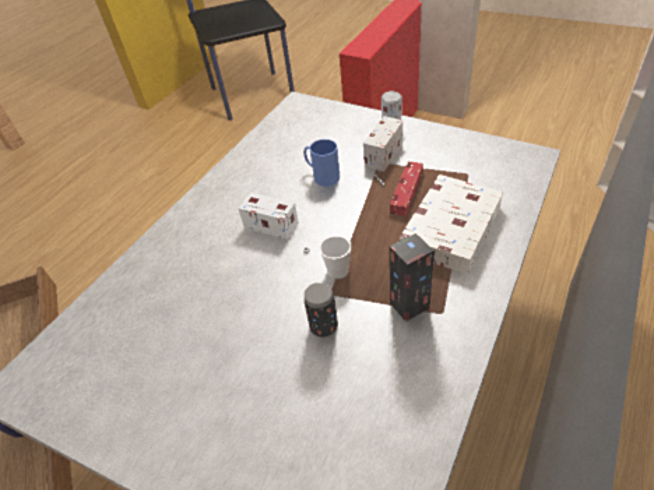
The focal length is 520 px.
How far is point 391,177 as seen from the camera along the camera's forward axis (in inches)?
61.46

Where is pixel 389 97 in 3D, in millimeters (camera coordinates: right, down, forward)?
(201, -475, 1652)

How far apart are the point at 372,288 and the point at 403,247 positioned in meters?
0.22

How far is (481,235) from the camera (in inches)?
50.52

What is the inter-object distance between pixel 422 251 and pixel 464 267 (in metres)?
0.24

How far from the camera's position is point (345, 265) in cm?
127.4

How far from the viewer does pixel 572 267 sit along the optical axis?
201.4 centimetres

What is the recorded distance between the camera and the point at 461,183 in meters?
1.43

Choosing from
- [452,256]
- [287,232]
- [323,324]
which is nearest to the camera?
[323,324]

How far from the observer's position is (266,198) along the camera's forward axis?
4.685 ft

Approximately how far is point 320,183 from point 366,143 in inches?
7.22

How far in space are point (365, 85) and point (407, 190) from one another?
0.93 m

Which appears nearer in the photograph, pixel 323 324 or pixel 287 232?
pixel 323 324

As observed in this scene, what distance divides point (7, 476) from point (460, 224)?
120.4cm

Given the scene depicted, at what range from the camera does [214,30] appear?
2731 millimetres

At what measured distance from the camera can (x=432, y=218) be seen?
1.34m

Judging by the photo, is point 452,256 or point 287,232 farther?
point 287,232

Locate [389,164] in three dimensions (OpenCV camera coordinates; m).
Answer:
(0.195, -0.253, 1.607)

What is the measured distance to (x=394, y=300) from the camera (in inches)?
47.10

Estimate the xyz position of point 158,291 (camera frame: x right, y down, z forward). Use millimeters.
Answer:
(-419, 116, 1337)

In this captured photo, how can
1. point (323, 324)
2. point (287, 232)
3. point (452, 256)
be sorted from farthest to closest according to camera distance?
point (287, 232)
point (452, 256)
point (323, 324)

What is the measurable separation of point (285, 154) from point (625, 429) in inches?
54.80
